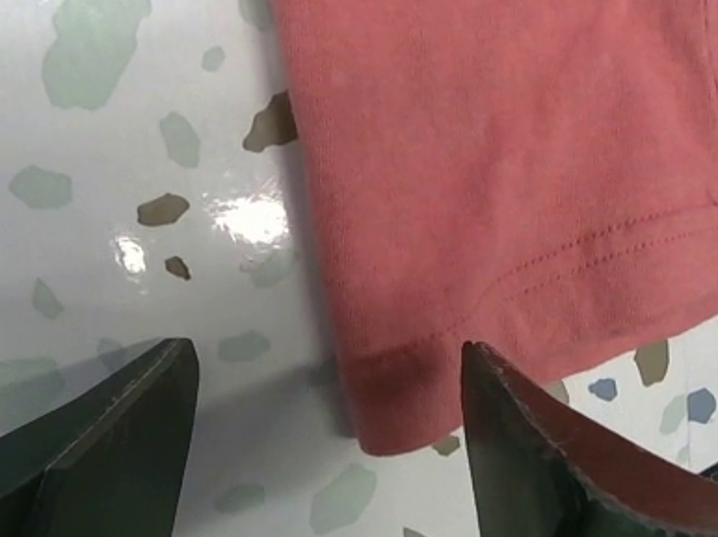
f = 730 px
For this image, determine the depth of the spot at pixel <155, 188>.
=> Close to 0.144 m.
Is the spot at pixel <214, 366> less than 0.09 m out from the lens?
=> no
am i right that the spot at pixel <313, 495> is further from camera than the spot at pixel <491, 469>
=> yes
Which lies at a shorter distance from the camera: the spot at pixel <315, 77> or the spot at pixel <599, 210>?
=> The spot at pixel <315, 77>, by the look of it.
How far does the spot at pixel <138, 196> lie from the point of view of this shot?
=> About 0.142 m.
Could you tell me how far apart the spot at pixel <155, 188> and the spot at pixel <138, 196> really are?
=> About 0.004 m apart.
